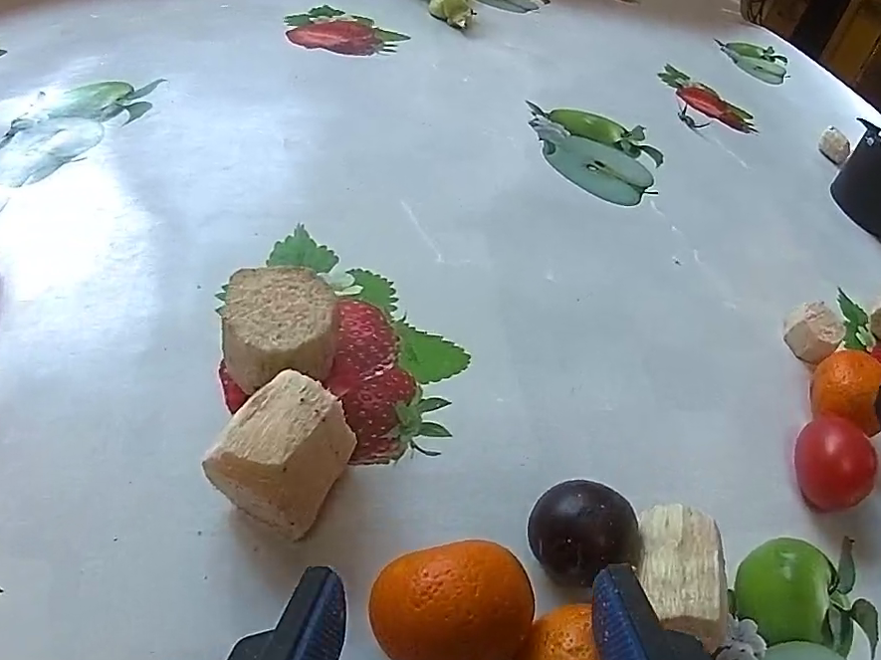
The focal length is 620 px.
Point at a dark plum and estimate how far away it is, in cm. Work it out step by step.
Position in the image: (582, 526)
Opposite edges: (533, 554), (630, 505)
Size in the image = √((630 - 533)² + (554 - 505)²) = 109 px
Real size ≈ 2.7 cm
Distance from the camera = focal length × real size / size in the image = 620 × 2.7 / 109 = 15.4 cm
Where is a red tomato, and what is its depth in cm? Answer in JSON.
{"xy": [836, 463], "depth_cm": 17.8}
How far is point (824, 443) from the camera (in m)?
0.182
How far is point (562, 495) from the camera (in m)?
0.150
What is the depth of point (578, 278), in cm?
22.8
